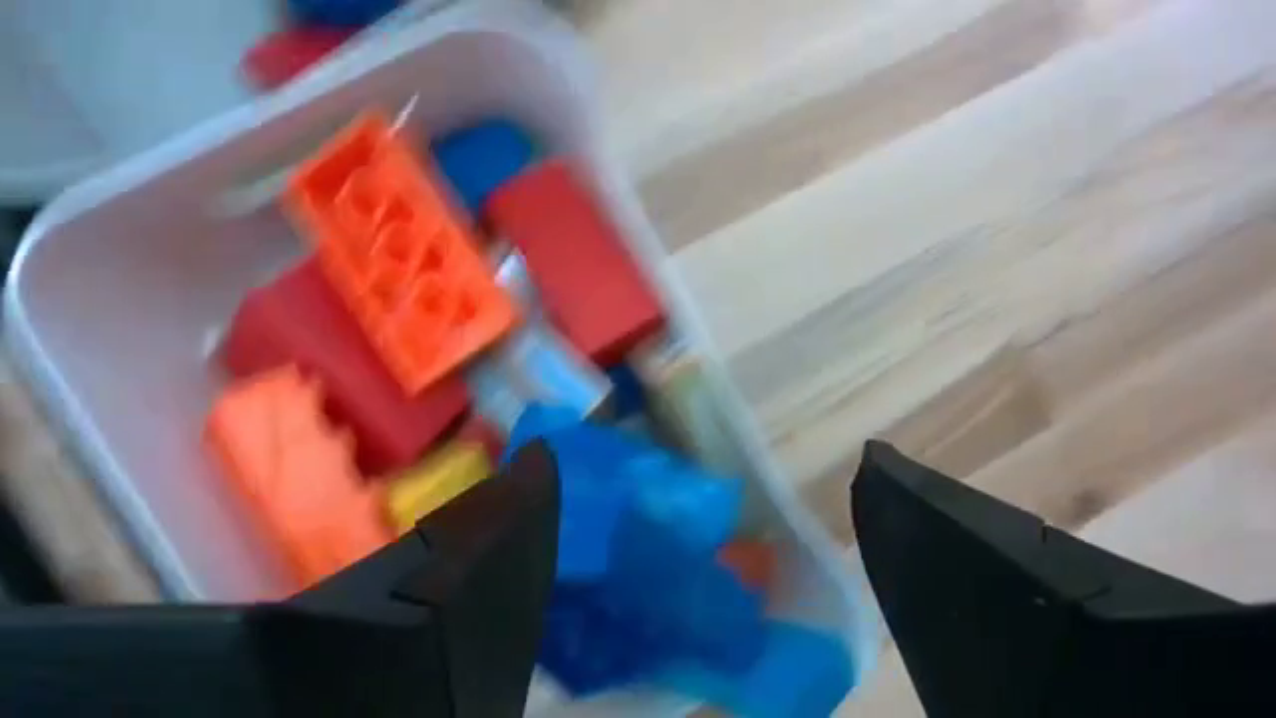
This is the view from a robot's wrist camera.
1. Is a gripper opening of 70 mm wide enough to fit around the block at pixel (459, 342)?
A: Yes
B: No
A
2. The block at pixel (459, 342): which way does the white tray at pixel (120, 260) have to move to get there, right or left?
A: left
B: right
B
